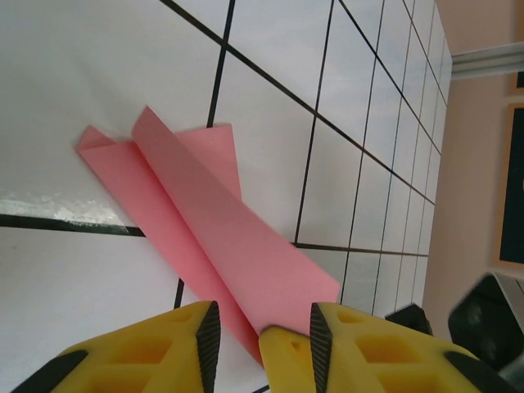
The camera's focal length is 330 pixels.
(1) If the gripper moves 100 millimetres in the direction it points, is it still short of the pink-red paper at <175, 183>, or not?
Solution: no
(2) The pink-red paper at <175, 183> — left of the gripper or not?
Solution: yes
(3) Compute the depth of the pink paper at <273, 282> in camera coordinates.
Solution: 164 millimetres
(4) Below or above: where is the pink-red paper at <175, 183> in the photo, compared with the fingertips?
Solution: above
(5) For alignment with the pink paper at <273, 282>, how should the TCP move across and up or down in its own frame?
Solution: right: 5 millimetres; down: 39 millimetres
